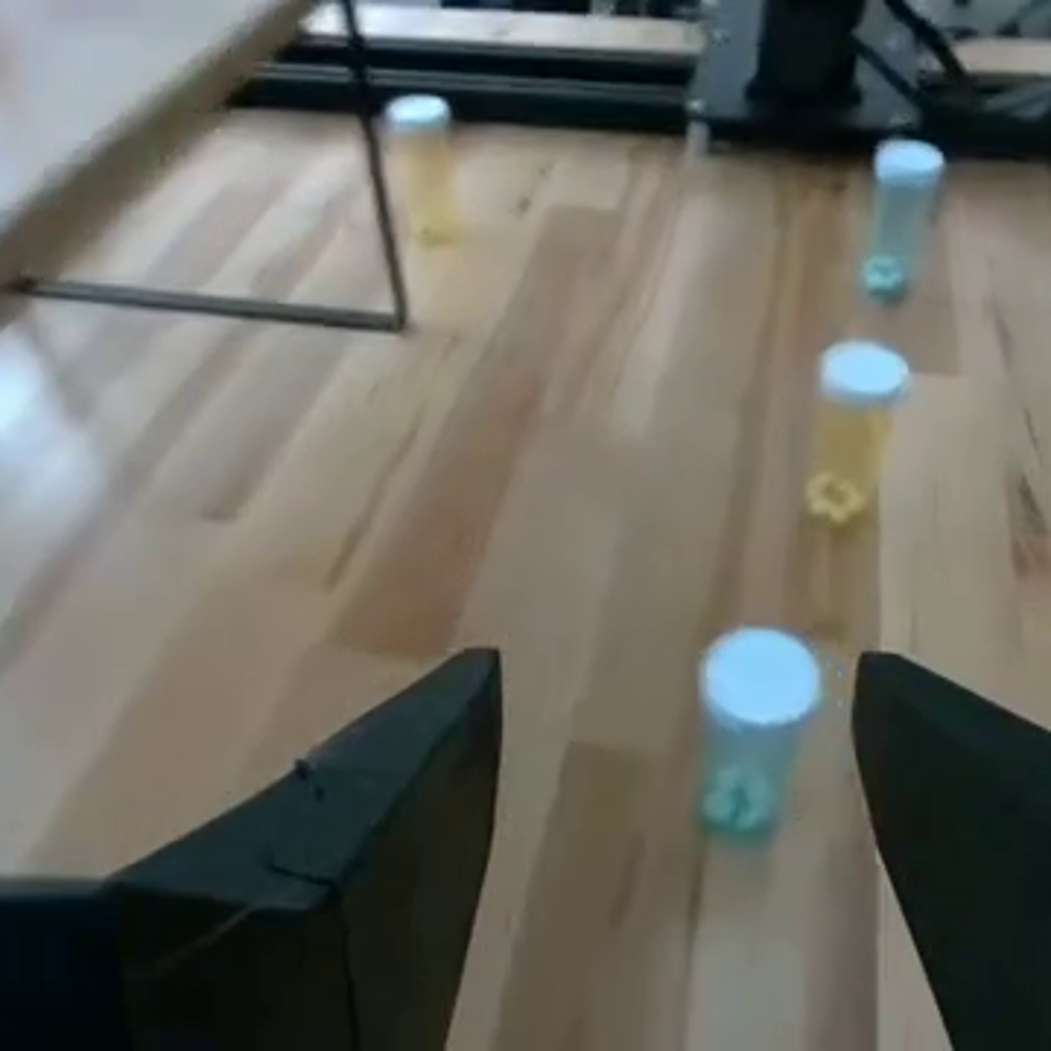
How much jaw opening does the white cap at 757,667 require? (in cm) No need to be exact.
3 centimetres

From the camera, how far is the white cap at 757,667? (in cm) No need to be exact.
22 centimetres

